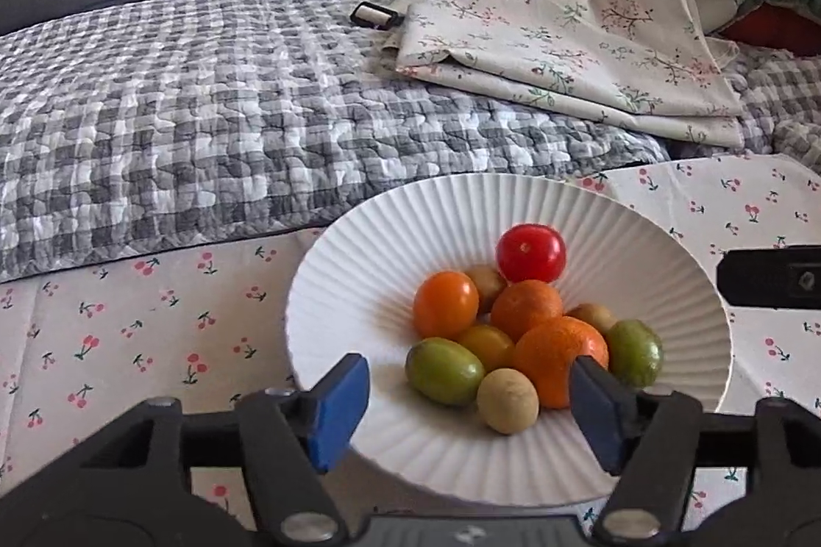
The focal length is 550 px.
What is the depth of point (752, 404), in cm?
25.6
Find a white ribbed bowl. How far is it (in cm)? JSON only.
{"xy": [356, 285], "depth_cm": 27.3}
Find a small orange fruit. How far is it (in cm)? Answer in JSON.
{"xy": [523, 305], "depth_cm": 26.3}
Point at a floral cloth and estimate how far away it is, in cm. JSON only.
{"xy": [630, 59], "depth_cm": 49.1}
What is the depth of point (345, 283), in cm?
27.0
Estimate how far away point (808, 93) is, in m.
0.502
